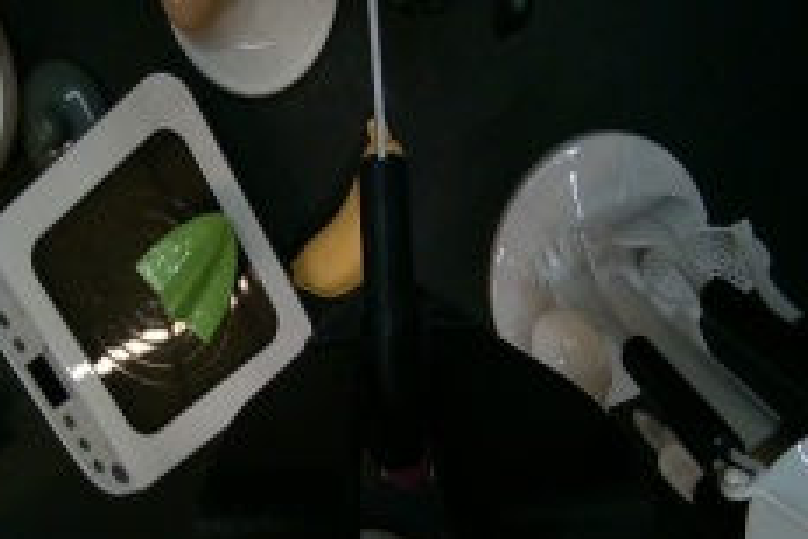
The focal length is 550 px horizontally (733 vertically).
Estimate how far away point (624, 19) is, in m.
0.320
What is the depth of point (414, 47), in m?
0.325
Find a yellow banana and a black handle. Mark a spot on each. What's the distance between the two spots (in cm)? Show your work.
Yellow banana: pixel (330, 264), depth ≈ 32.5 cm
Black handle: pixel (694, 421), depth ≈ 18.8 cm
Gap in the image plane ≈ 13.9 cm
Depth gap = 32.5 − 18.8 = 13.7 cm
Distance = √(gap in the image plane² + depth gap²) = √(13.9² + 13.7²) = 19.5 cm
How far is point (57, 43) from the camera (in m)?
0.325
